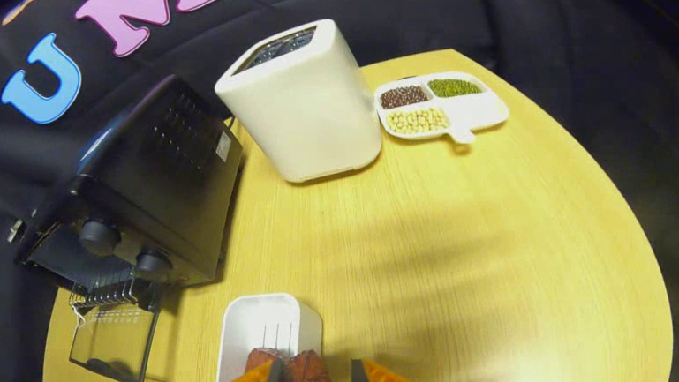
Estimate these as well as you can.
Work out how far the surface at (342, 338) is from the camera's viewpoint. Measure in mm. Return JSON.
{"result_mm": 198}

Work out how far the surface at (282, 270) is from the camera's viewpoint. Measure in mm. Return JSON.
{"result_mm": 269}

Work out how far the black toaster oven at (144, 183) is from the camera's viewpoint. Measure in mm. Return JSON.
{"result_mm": 216}

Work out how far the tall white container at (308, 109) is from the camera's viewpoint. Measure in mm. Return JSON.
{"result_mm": 251}

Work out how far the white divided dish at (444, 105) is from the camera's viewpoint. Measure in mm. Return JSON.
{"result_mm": 301}

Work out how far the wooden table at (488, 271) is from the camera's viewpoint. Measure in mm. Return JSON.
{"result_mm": 194}

